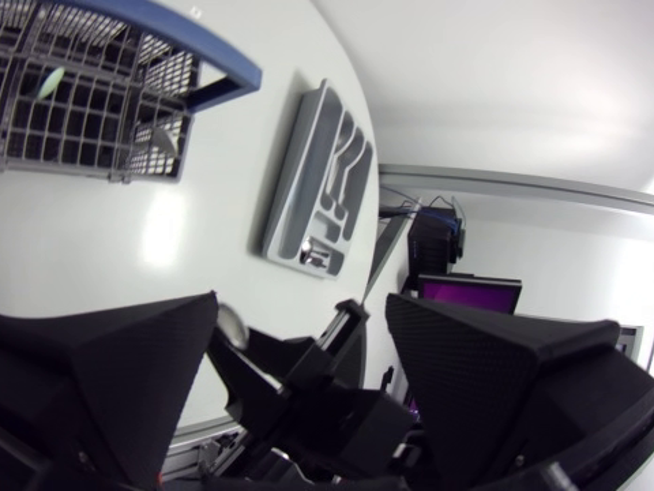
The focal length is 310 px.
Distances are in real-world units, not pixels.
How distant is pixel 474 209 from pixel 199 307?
208.4 centimetres

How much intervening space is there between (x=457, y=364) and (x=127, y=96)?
25.5 centimetres

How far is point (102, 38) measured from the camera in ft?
0.494

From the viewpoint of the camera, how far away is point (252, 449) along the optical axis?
149 mm

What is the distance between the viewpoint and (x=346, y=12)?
577mm

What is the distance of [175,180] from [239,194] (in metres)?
0.231

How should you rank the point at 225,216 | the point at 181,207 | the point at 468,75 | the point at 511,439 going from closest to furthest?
the point at 511,439 < the point at 181,207 < the point at 225,216 < the point at 468,75

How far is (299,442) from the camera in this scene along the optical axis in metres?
0.140

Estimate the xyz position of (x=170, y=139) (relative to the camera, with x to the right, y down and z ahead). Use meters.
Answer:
(-0.123, -0.083, 0.212)

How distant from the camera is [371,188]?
0.930m

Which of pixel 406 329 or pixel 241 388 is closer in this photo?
pixel 406 329

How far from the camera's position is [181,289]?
0.387 m

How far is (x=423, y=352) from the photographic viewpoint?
0.086m

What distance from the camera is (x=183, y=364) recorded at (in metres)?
0.083

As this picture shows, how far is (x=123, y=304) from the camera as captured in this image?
1.014ft

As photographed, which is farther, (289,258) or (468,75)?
(468,75)

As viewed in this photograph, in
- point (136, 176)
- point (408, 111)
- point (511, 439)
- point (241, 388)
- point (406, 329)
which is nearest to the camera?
point (511, 439)

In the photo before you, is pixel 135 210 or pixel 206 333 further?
pixel 135 210

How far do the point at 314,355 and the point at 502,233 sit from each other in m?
2.190

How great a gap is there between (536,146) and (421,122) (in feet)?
1.520

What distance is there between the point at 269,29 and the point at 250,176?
0.277 m

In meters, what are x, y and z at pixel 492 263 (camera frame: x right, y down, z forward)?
(1.167, 0.146, 1.956)

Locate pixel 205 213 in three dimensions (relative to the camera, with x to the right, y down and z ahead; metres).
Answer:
(-0.170, -0.043, 0.406)
